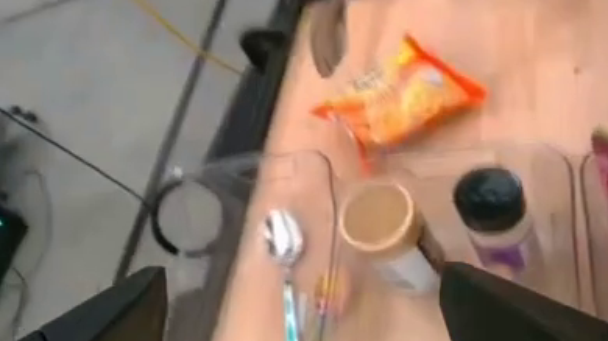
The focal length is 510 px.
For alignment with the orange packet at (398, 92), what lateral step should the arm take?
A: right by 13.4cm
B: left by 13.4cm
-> A
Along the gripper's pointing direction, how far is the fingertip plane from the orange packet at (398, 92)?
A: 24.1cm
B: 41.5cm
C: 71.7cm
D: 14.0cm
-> B
